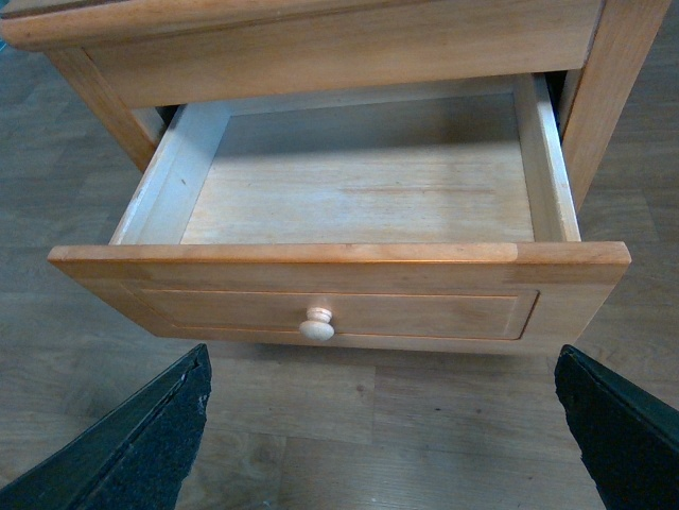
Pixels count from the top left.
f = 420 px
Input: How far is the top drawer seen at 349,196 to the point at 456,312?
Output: about 17.8 centimetres
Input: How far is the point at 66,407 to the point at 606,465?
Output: about 81.7 centimetres
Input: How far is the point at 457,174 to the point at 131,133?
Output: about 31.5 centimetres
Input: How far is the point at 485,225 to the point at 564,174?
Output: about 8.4 centimetres
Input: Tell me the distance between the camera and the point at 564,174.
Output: about 29.3 centimetres
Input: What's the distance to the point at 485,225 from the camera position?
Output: about 36.5 centimetres
